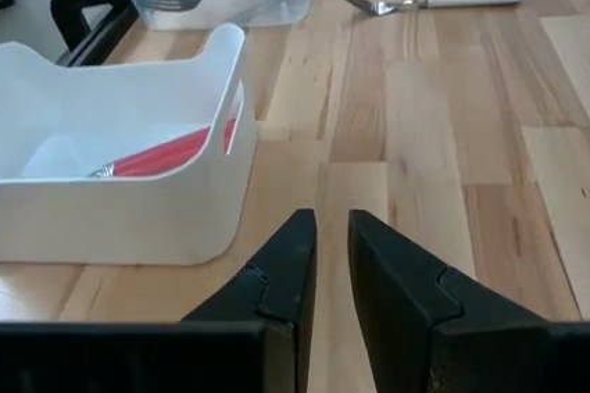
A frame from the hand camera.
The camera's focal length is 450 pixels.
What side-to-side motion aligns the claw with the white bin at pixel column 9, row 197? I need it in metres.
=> left by 0.153 m
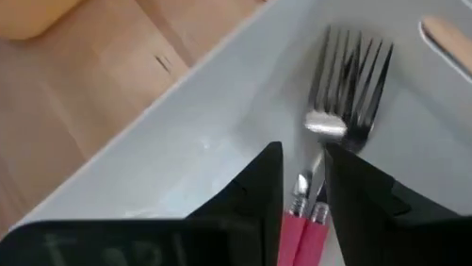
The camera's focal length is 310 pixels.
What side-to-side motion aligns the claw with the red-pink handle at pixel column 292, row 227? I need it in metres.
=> left by 0.003 m
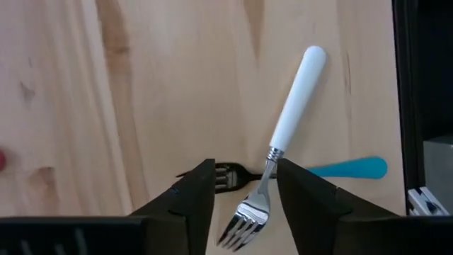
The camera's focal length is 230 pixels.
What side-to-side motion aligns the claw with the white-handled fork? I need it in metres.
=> right by 0.006 m
